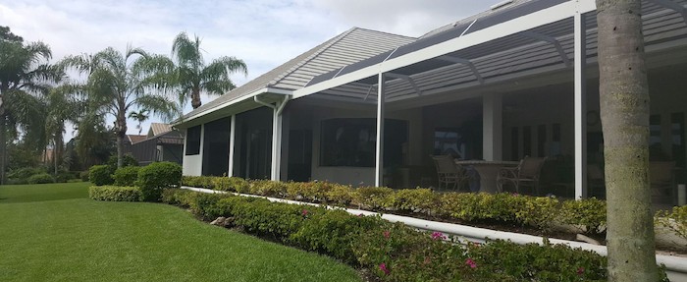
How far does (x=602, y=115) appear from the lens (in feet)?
8.21

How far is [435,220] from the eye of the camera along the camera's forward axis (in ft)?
19.1

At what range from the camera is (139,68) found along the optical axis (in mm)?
17906

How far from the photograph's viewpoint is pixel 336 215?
579 centimetres

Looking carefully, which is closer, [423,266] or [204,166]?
[423,266]

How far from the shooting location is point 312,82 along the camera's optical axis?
10.3 metres

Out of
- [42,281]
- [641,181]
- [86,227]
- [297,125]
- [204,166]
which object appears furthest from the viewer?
[204,166]

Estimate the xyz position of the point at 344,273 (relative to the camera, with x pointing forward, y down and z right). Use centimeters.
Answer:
(491, 143, 2)

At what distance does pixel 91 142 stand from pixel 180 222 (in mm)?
14640

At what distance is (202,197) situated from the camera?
31.4 ft

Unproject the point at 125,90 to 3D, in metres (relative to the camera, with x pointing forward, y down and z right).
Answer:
(18.19, -2.01, -8.76)

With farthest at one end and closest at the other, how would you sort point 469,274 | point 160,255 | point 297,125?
point 297,125, point 160,255, point 469,274

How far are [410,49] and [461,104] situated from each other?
3.97 meters

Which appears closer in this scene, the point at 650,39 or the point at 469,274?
the point at 469,274

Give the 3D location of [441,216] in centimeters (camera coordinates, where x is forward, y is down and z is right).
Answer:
(590, 98, 127)

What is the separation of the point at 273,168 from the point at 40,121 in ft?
63.7

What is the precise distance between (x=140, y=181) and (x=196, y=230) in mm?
7522

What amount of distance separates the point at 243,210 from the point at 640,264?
617cm

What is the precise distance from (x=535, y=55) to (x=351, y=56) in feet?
19.2

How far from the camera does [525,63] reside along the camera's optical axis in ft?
27.1

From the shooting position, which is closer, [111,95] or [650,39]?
[650,39]

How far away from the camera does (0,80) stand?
2442 cm

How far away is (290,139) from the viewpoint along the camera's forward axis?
489 inches
